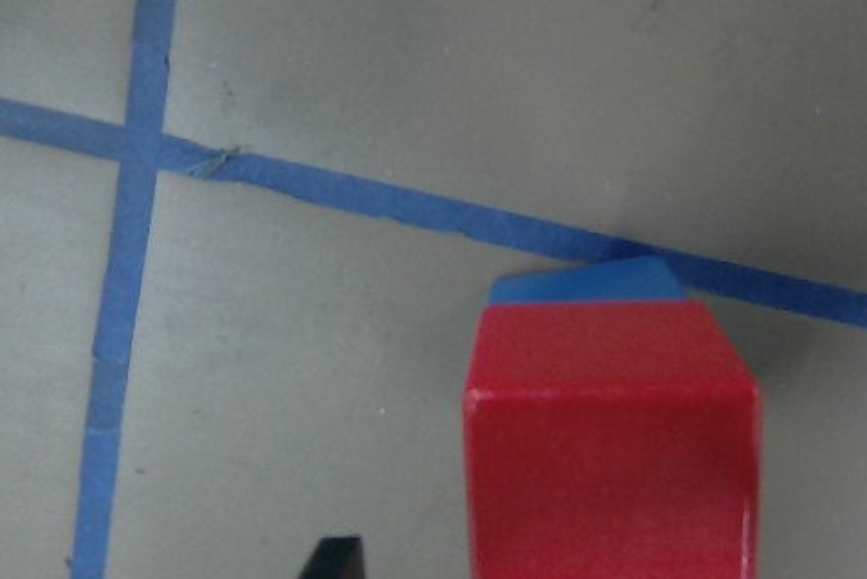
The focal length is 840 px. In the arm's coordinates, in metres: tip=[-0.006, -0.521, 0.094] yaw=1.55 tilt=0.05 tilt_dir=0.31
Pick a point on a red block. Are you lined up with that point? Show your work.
Red block: at (613, 412)
Spot straight below the gripper: (613, 550)
Error right in the picture ~ -0.001 m
Error up in the picture ~ 0.035 m
Picture right, in the arm's axes = (cos(yaw), sin(yaw)) = (cos(1.55), sin(1.55)) = (0.021, 1.000)
Picture up, in the arm's axes = (-sin(yaw), cos(yaw)) = (-1.000, 0.021)
Move = error right * picture right + error up * picture up = -0.001 * (0.021, 1.000) + 0.035 * (-1.000, 0.021) = (-0.035, 0.000) m
Target = tip + move = (-0.006, -0.521) + (-0.035, 0.000) = (-0.041, -0.521) m
Distance to move = sqrt((-0.035)**2 + 0.000**2) = 0.035 m
Lined up (within 0.02 m)? 0.035 >= 0.02, so no
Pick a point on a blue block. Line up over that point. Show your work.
Blue block: at (646, 276)
Spot straight below the gripper: (613, 550)
Error right in the picture ~ 0.013 m
Error up in the picture ~ 0.042 m
Picture right, in the arm's axes = (cos(yaw), sin(yaw)) = (cos(1.55), sin(1.55)) = (0.021, 1.000)
Picture up, in the arm's axes = (-sin(yaw), cos(yaw)) = (-1.000, 0.021)
Move = error right * picture right + error up * picture up = 0.013 * (0.021, 1.000) + 0.042 * (-1.000, 0.021) = (-0.042, 0.014) m
Target = tip + move = (-0.006, -0.521) + (-0.042, 0.014) = (-0.048, -0.507) m
Distance to move = sqrt((-0.042)**2 + 0.014**2) = 0.044 m
Lined up before the move (within 0.02 m)? 0.044 >= 0.02, so no
